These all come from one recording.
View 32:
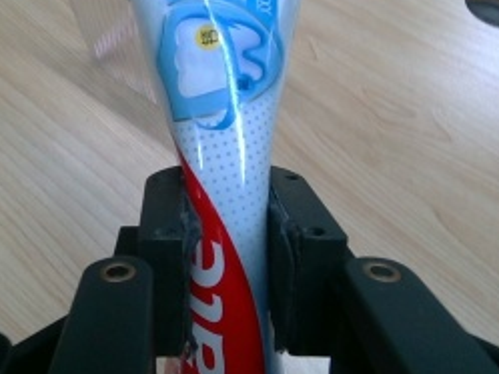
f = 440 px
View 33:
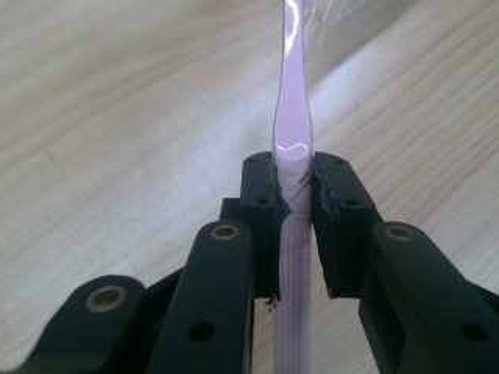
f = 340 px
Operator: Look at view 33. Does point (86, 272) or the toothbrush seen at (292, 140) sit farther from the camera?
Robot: point (86, 272)
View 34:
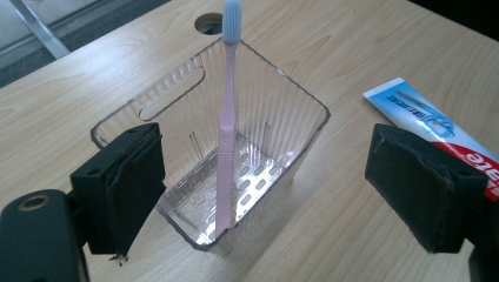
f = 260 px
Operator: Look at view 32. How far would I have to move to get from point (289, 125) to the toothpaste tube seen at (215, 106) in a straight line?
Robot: They're about 8.0 in apart.
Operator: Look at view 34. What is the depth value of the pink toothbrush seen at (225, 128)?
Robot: 7.2 in, roughly.
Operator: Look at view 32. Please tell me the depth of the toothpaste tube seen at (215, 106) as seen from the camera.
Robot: That's 3.3 in.
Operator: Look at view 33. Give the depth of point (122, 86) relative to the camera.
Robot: 7.8 in from the camera.
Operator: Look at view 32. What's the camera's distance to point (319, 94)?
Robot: It's about 11.7 in away.
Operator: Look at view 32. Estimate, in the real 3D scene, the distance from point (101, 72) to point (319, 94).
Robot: 5.9 in or so.
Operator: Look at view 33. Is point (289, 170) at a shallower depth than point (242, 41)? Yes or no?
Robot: Yes
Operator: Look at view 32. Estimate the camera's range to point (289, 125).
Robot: I'd say 11.2 in.
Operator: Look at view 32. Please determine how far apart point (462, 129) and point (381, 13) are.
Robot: My estimate is 4.2 in.
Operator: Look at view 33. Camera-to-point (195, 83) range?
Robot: Roughly 7.8 in.
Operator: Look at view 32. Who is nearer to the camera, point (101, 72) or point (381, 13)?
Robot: That would be point (101, 72).
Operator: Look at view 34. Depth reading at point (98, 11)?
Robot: The depth is 52.2 in.
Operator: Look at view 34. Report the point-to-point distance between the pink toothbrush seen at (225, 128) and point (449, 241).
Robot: ~5.5 in
